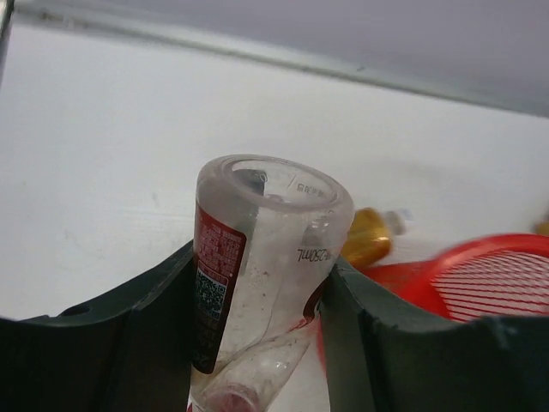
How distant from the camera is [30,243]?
0.381m

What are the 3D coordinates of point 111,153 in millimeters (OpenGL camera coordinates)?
(-193, 68, -402)

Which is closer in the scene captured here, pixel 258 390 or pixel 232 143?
pixel 258 390

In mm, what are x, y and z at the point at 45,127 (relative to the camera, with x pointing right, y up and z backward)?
(-269, 97, -393)

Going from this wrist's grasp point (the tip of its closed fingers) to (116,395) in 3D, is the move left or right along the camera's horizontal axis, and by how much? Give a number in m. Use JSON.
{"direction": "left", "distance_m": 0.026}

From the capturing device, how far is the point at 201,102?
1.385ft

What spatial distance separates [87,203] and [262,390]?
35.8 centimetres

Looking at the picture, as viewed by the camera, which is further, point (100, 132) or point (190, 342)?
point (100, 132)

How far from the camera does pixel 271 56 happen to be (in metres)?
0.448

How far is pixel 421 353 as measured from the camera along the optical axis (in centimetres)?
4.6

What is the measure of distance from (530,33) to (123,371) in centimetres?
48.6

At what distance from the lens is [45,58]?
15.73 inches

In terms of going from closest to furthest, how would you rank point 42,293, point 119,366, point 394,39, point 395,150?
point 119,366 < point 42,293 < point 394,39 < point 395,150

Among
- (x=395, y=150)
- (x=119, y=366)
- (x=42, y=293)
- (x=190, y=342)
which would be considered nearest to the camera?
(x=119, y=366)

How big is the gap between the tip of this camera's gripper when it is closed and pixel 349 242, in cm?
24.0

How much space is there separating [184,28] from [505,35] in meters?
0.381

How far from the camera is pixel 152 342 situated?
0.078m

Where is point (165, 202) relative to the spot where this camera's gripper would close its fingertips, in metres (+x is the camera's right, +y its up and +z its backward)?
(-0.124, 0.025, -0.257)

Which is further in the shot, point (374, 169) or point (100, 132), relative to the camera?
point (374, 169)

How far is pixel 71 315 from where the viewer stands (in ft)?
0.228

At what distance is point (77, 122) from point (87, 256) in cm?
16.0

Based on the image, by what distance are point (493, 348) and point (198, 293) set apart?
89 millimetres

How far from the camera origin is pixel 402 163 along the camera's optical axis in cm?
45.5

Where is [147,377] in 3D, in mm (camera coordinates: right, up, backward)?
(-28, -38, -76)

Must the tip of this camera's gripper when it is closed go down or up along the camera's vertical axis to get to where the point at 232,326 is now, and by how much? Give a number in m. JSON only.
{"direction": "down", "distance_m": 0.019}

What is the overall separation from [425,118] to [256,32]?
10.06 inches

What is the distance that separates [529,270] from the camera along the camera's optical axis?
262 millimetres
